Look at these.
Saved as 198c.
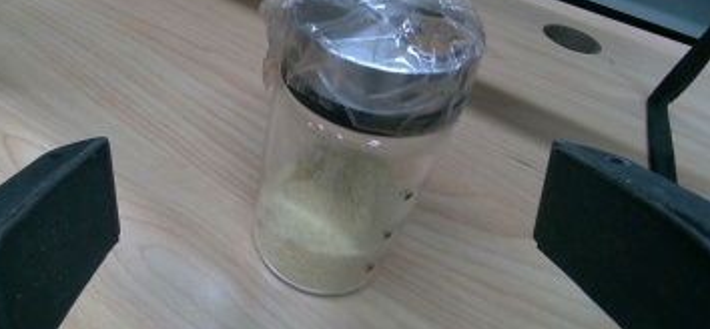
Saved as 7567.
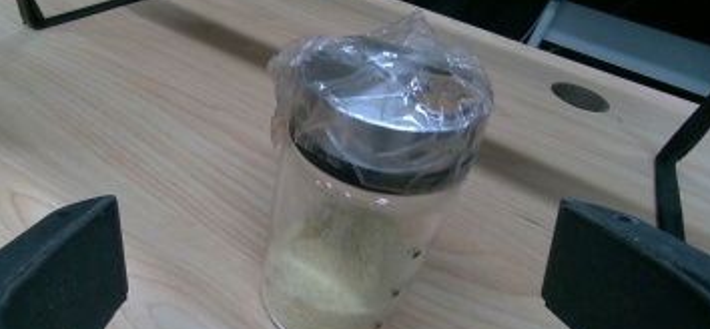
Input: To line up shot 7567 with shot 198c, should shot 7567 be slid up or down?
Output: Up
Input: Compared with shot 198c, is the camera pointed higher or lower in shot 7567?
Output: Higher
